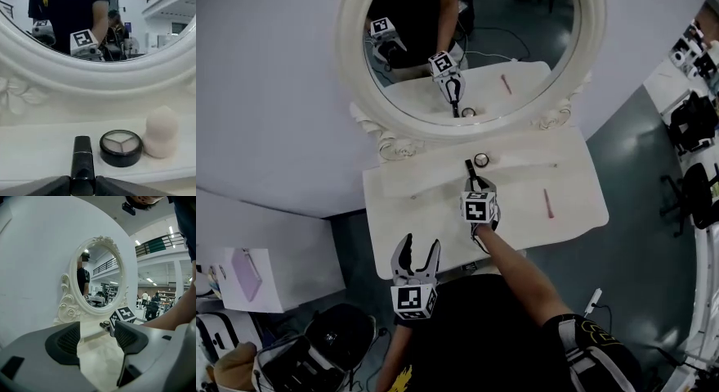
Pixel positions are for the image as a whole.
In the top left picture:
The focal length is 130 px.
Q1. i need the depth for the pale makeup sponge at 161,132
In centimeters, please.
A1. 13.6 centimeters.

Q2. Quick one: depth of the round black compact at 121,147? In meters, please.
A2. 0.147 meters.

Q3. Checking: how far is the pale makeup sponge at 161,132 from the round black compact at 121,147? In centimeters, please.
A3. 4.7 centimeters.

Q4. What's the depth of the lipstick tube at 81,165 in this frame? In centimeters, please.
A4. 10.9 centimeters.

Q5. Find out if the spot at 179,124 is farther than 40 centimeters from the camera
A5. No.

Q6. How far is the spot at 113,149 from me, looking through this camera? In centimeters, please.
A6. 14.3 centimeters.

